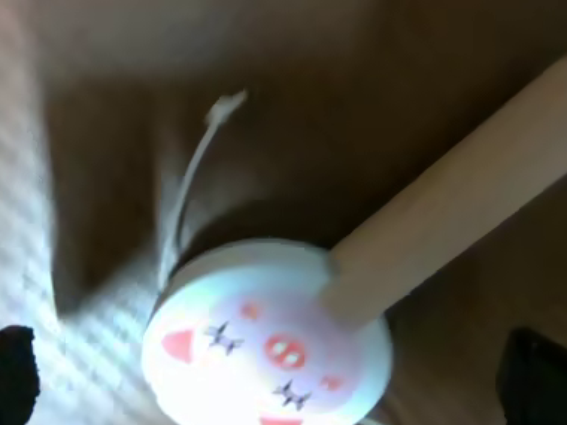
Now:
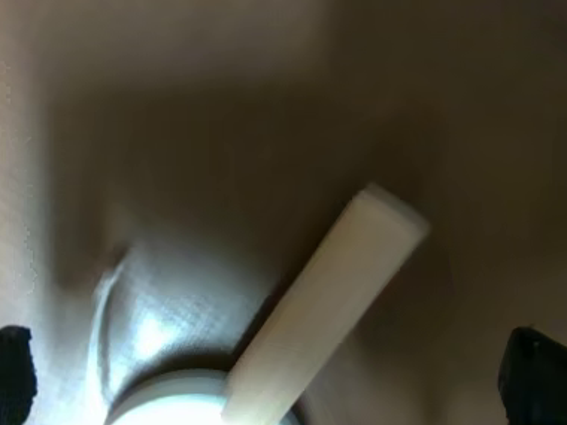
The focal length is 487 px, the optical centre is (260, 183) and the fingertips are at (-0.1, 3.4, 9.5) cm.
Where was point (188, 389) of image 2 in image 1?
[278, 260]
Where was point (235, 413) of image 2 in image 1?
[336, 294]
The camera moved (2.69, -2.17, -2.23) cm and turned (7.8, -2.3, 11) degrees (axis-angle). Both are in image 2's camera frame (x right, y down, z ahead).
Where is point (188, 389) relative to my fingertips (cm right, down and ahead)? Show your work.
Same point in image 1: (278, 260)
Lens distortion: small
Corrected for the turn = (278, 260) rotated by (-7.8, 2.3, -11) degrees = (320, 323)
Parallax in x = 320 - 188 = 132 px
Pixels from centre = 320 - 260 = 60 px
Depth = (focal length · move right - pixels from centre · move ahead) / parallax = (487 · 2.69 - 60 · (-2.23)) / 132 = (1310.03 - (-133.8)) / 132 = 1443.83 / 132 = 10.9 cm
Right of the camera = (x - centre x) · depth / focal length = (188 - 260) · 10.9 / 487 = -1.6 cm
Down from the camera = (y - centre y) · depth / focal length = (389 - 183) · 10.9 / 487 = 4.6 cm
Offset = (right, down, depth) - fingertips = (-1.6, 4.6, 10.9) - (-0.1, 3.4, 9.5) = (-1.5, 1.2, 1.4) cm
Would the fingertips close on that exact spot? maybe
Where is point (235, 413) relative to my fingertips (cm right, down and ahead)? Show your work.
Same point in image 1: (336, 294)
Lens distortion: small
Corrected for the turn = (336, 294) rotated by (-7.8, 2.3, -11) degrees = (387, 348)
Parallax in x = 387 - 235 = 152 px
Pixels from centre = 387 - 260 = 127 px
Depth = (focal length · move right - pixels from centre · move ahead) / parallax = (487 · 2.69 - 127 · (-2.23)) / 152 = (1310.03 - (-283.21)) / 152 = 1593.24 / 152 = 10.5 cm
Right of the camera = (x - centre x) · depth / focal length = (235 - 260) · 10.5 / 487 = -0.5 cm
Down from the camera = (y - centre y) · depth / focal length = (413 - 183) · 10.5 / 487 = 5.0 cm
Offset = (right, down, depth) - fingertips = (-0.5, 5.0, 10.5) - (-0.1, 3.4, 9.5) = (-0.4, 1.6, 1.0) cm
Would the fingertips close on that exact spot? no
